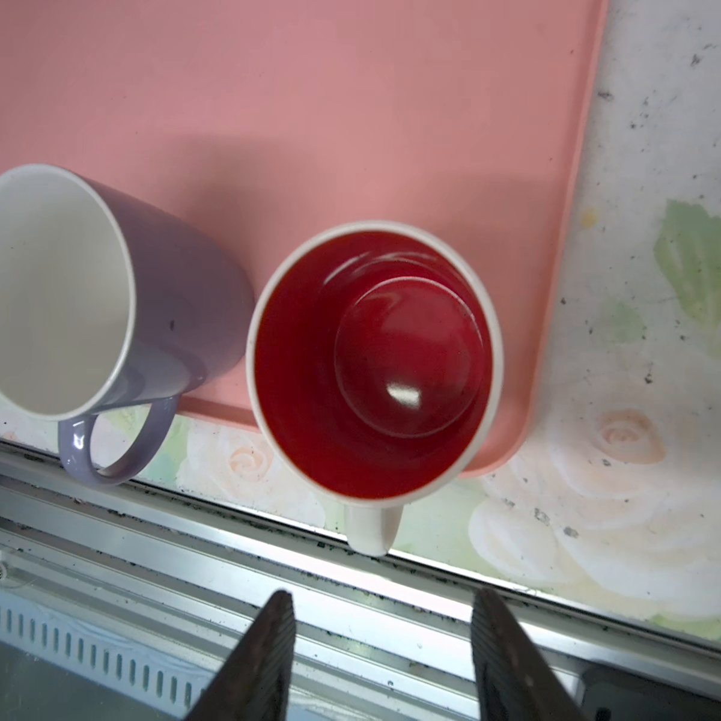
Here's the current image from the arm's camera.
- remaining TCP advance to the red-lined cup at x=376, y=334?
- 5 inches
